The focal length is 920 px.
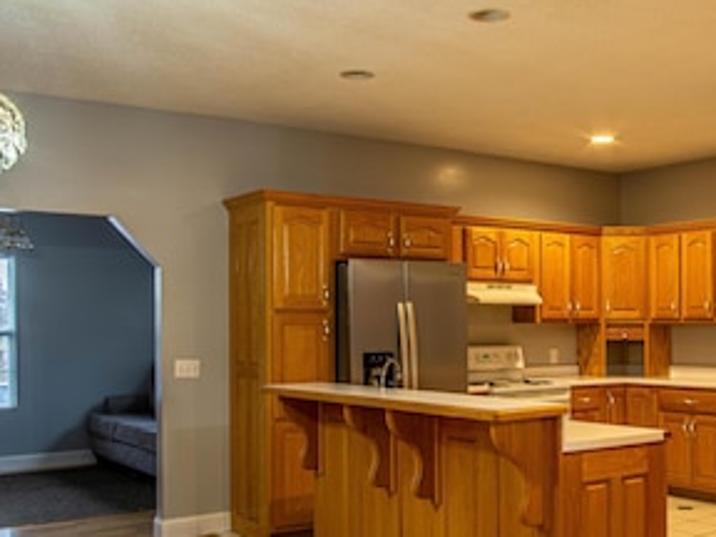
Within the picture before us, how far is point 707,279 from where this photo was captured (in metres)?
6.92

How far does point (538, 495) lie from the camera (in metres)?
3.21

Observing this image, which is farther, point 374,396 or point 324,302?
point 324,302

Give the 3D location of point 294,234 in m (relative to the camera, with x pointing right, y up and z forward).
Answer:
(-0.37, 0.20, 5.75)

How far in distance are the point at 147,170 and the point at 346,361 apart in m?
1.73

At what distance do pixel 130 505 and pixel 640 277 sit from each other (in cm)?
444

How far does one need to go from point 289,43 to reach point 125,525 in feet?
11.9

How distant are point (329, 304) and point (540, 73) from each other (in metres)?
1.92

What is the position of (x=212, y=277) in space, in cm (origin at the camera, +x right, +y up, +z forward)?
(-93, -6, 616)

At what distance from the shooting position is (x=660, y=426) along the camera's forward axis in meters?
6.77

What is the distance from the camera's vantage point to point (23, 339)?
949 centimetres

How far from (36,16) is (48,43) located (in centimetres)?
39

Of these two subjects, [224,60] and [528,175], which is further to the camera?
[528,175]

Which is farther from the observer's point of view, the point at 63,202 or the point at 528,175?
the point at 528,175

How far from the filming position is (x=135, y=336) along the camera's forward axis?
1012cm

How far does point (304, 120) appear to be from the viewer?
6289mm

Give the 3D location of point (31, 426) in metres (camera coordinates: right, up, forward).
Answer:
(-3.20, -1.58, 9.43)

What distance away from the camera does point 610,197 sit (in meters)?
8.16

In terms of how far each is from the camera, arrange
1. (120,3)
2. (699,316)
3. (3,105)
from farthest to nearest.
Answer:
(699,316), (120,3), (3,105)

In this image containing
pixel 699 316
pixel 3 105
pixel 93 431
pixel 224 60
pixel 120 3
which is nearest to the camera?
pixel 3 105

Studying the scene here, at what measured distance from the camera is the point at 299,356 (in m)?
5.74

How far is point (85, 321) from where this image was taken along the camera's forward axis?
983cm

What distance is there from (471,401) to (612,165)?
4933mm
